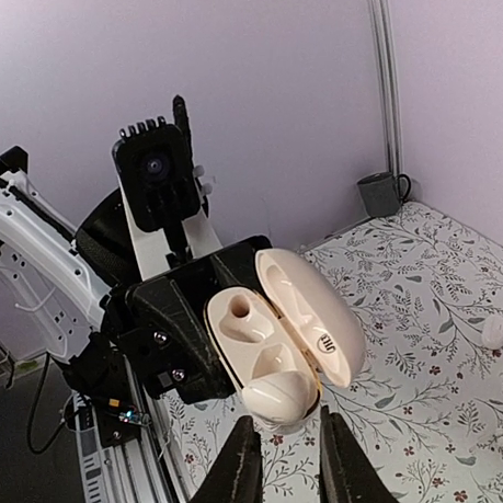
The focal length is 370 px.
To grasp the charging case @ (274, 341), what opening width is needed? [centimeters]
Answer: Looks like 4.1 centimeters.
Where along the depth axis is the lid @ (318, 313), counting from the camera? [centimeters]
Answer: Around 10.3 centimeters.
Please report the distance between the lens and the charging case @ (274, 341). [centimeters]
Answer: That's 11.5 centimeters.
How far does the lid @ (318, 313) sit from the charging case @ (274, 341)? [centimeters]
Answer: The distance is about 2.0 centimeters.
